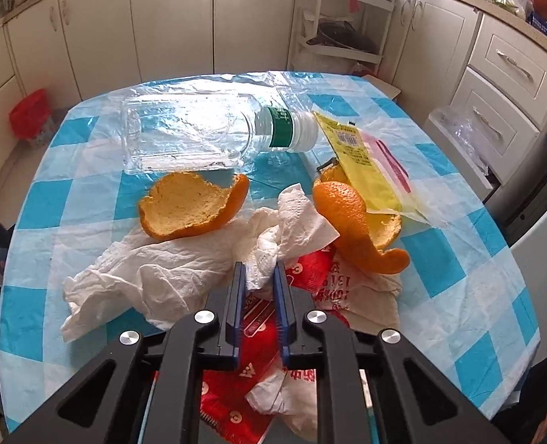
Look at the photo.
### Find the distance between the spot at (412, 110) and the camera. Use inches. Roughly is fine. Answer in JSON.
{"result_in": 31}

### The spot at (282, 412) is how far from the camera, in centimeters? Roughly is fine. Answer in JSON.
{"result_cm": 8}

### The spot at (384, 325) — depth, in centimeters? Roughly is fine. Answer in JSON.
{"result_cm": 13}

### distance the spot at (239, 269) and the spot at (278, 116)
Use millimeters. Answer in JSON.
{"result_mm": 128}

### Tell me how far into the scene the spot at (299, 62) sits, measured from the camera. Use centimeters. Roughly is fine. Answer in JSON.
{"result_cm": 93}

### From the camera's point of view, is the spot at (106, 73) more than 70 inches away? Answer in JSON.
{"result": false}

